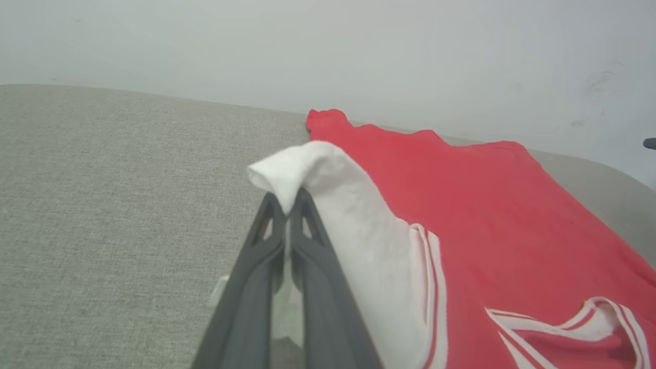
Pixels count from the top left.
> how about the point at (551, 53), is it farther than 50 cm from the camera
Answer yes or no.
Yes.
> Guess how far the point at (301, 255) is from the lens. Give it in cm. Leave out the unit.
7.7
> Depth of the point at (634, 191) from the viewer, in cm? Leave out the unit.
52.6
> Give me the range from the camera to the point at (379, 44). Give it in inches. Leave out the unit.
22.8
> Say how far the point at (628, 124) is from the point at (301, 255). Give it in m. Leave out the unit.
1.061
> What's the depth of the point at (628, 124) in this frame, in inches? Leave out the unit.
31.7
